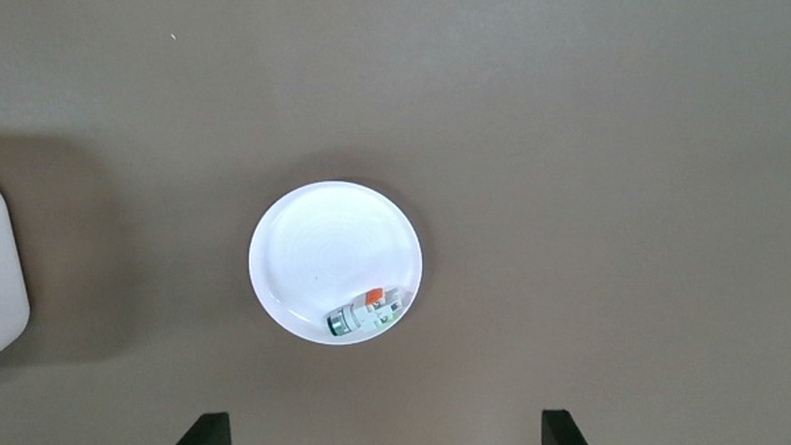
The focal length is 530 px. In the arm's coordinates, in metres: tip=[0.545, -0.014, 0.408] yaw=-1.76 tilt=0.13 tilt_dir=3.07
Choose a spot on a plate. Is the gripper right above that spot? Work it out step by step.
Plate: pixel (331, 242)
Spot straight below the gripper: (400, 189)
Offset right in the image ≈ -0.077 m
Offset up in the image ≈ -0.057 m
Image right, in the arm's axes = (cos(yaw), sin(yaw)) = (cos(-1.76), sin(-1.76)) = (-0.188, -0.982)
Image up, in the arm's axes = (-sin(yaw), cos(yaw)) = (0.982, -0.188)
Move = offset right × image right + offset up × image up = -0.077 × (-0.188, -0.982) + (-0.057) × (0.982, -0.188) = (-0.041, 0.086) m
Target = tip + move = (0.545, -0.014) + (-0.041, 0.086) = (0.504, 0.072) m
Length of the move = √((-0.041)² + 0.086²) = 0.095 m
Lined up (within 0.02 m)? 0.095 ≥ 0.02, so no
